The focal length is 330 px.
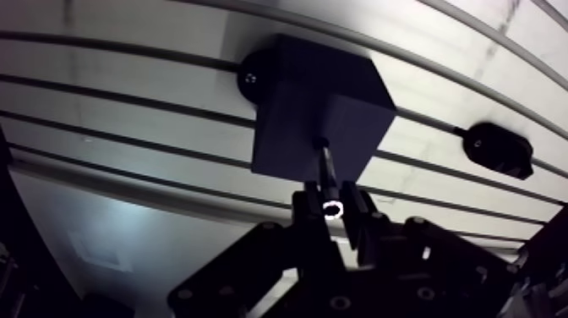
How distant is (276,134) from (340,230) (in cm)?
22.4

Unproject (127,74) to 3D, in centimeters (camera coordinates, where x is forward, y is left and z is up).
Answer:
(24.5, 12.1, 7.3)

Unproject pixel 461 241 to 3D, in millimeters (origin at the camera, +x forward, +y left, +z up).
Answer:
(113, -78, -32)

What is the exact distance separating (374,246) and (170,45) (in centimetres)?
20.1

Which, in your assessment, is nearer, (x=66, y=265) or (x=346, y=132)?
(x=346, y=132)

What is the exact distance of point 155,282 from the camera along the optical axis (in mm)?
497

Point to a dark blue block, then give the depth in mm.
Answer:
(319, 110), 184 mm

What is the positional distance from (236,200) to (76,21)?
0.24 meters

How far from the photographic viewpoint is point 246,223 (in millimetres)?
363

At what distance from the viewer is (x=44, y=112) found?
270mm

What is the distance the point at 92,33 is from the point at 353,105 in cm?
20.6

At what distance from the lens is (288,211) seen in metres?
0.36

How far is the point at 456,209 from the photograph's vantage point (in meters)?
0.36

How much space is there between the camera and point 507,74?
0.739 feet

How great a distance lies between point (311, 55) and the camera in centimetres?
20.5

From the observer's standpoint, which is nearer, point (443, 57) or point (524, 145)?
point (443, 57)

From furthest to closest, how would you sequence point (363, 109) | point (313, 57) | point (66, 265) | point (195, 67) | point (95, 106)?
point (66, 265)
point (95, 106)
point (195, 67)
point (313, 57)
point (363, 109)

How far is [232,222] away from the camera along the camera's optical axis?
360mm

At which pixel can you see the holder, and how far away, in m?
(499, 150), 0.262 m
